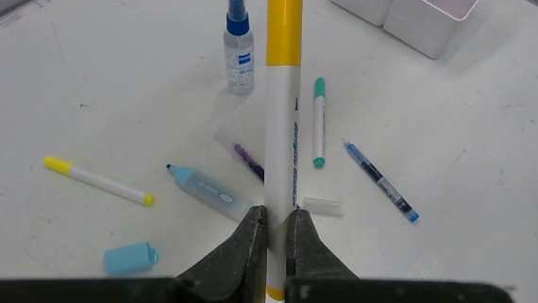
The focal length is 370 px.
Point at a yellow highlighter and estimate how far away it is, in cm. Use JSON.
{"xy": [284, 41], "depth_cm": 12.8}
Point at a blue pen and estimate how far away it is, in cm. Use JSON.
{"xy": [382, 182], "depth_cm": 40.8}
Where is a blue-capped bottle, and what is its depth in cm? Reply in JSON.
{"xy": [238, 33], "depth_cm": 37.2}
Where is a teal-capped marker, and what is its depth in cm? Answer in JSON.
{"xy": [319, 85], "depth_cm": 46.3}
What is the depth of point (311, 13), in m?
0.53
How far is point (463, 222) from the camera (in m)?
0.40
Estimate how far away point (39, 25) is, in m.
0.47
